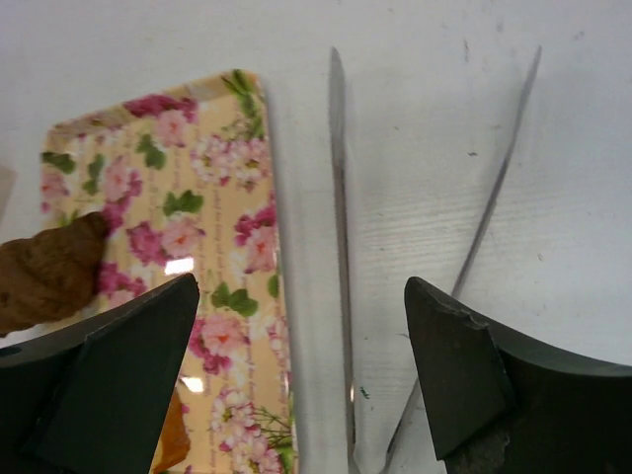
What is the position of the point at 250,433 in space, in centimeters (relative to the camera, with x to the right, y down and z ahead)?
(-4.6, 13.1, 26.5)

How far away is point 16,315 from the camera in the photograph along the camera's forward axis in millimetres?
274

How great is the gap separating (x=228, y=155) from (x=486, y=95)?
0.600 feet

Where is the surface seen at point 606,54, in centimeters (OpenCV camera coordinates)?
(17.1, -11.1, 22.5)

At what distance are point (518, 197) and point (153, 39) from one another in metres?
0.32

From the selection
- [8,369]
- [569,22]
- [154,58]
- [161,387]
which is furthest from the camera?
[154,58]

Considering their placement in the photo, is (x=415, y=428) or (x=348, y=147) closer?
(x=415, y=428)

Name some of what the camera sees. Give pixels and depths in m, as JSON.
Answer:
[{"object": "floral tray", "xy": [198, 218], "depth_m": 0.293}, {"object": "bun", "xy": [49, 272], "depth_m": 0.278}]

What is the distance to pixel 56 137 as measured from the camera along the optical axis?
0.34 m

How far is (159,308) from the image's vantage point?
116mm

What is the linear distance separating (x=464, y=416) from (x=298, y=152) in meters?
0.22

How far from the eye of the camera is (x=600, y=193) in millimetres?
219

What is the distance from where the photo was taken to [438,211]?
24.5cm

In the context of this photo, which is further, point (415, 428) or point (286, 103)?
point (286, 103)

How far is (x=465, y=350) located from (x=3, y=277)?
30.9cm

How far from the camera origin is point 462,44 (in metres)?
0.25

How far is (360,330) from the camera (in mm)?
253

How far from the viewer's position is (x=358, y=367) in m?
0.25
